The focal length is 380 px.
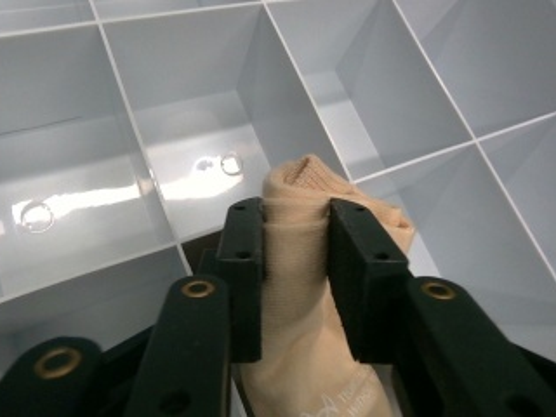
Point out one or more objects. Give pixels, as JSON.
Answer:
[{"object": "divider", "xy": [414, 160]}, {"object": "rolled beige cloth", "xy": [299, 185]}]

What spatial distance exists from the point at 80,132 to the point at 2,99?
33 mm

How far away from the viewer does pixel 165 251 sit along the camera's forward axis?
0.104 meters

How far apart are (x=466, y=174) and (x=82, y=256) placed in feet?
0.524

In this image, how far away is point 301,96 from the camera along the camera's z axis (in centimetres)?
14.3

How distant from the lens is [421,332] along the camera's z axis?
2.41 inches

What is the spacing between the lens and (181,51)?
0.148 meters

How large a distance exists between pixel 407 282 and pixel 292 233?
31 mm

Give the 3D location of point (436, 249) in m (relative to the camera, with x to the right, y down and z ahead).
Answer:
(0.077, 0.020, 0.187)

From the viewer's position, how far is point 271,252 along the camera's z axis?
9.3 centimetres

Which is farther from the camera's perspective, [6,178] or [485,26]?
[485,26]

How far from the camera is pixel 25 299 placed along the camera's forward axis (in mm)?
94

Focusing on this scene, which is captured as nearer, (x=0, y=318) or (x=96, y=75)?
(x=0, y=318)

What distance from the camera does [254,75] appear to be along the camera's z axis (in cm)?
16.7

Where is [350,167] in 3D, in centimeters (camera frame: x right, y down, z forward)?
(3.6, -2.1, 19.5)

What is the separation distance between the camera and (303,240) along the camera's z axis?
94mm

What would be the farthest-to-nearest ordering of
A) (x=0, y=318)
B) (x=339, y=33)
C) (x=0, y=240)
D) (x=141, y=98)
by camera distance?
1. (x=339, y=33)
2. (x=141, y=98)
3. (x=0, y=240)
4. (x=0, y=318)

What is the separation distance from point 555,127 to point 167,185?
0.180 metres
